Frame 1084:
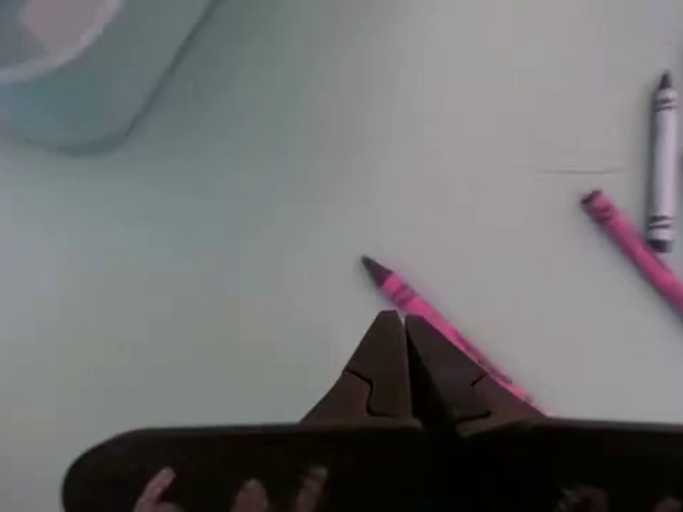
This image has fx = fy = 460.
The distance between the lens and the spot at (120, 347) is 15.6 cm.
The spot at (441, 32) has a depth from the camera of 20.4 cm.
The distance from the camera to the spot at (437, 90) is 19.6 cm.
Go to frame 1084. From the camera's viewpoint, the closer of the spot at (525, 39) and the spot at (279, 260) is the spot at (279, 260).
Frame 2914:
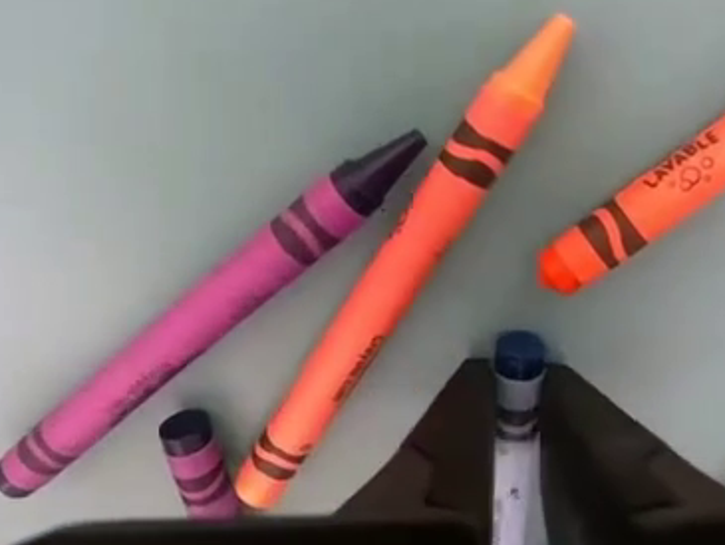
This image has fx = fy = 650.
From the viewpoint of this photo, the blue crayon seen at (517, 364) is 9.5 cm away.
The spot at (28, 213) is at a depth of 10.0 cm.
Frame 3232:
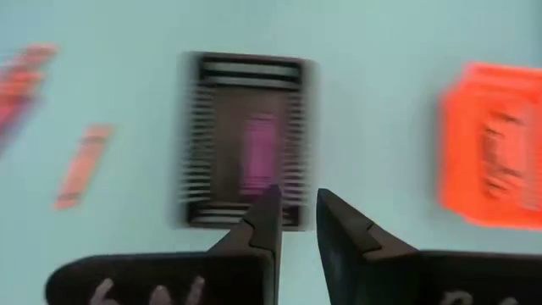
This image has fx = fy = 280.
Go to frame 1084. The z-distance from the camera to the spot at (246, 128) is 18.1 cm.
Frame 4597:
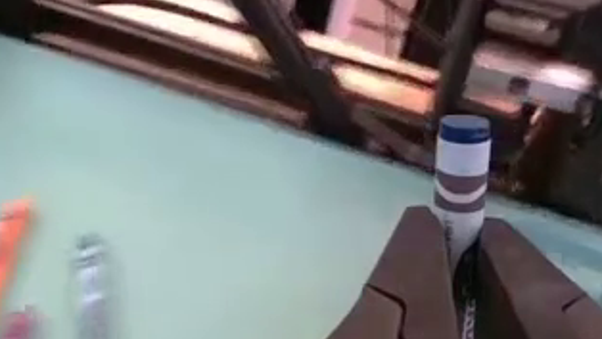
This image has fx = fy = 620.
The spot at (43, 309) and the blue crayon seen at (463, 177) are 22.1 cm apart.
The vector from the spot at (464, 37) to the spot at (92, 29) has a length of 30.4 cm.
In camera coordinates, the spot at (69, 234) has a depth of 29.9 cm.
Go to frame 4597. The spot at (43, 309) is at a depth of 26.7 cm.
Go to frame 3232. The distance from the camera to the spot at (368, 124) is 29.6 cm.
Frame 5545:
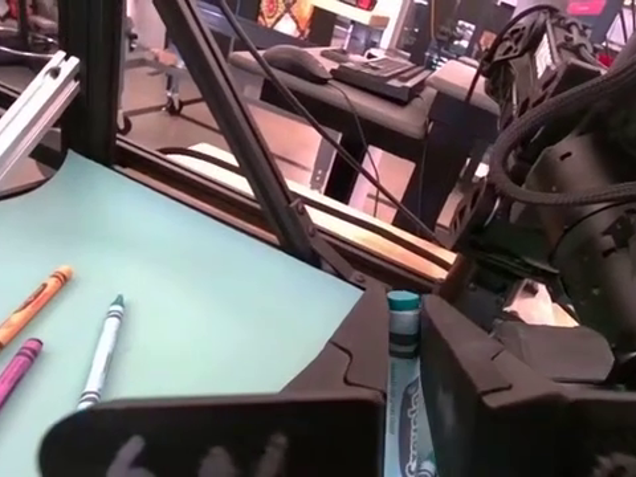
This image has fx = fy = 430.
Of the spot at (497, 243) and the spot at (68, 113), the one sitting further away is the spot at (68, 113).
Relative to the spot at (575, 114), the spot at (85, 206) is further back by 17.7 cm.
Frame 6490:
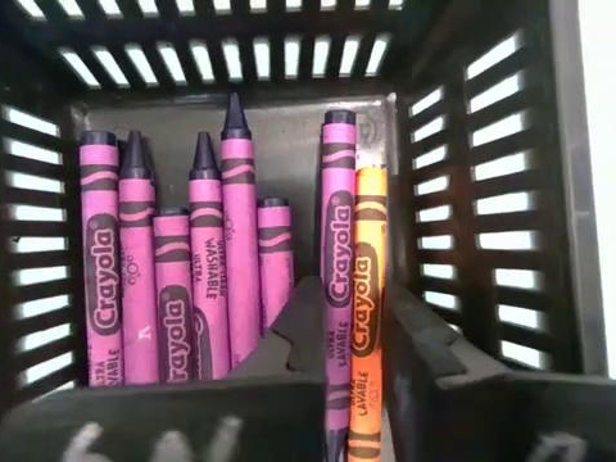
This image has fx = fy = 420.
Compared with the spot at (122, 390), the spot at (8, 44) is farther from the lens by 7.7 cm.
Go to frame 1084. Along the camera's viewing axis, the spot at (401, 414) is 6.5 cm out.
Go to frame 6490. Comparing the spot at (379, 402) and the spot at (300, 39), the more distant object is the spot at (300, 39).
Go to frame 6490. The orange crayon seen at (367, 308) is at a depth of 9.9 cm.
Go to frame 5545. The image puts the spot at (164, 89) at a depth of 261.0 cm.
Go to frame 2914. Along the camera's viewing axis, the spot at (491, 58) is 8.4 cm out.
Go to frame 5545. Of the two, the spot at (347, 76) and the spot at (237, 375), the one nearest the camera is the spot at (237, 375).
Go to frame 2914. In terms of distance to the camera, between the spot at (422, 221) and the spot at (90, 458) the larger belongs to the spot at (90, 458).
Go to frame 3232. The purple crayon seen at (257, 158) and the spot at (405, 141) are 16.1 cm apart.
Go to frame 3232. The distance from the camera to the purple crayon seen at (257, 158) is 27.6 cm.
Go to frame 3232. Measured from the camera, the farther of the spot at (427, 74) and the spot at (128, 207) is the spot at (427, 74).
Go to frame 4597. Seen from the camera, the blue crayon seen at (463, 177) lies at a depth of 9.4 cm.
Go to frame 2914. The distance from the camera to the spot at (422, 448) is 7.2 cm.
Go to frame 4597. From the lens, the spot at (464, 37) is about 16.6 cm away.
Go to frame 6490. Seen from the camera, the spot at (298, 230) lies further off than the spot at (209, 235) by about 2.9 cm.
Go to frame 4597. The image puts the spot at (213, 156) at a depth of 35.6 cm.
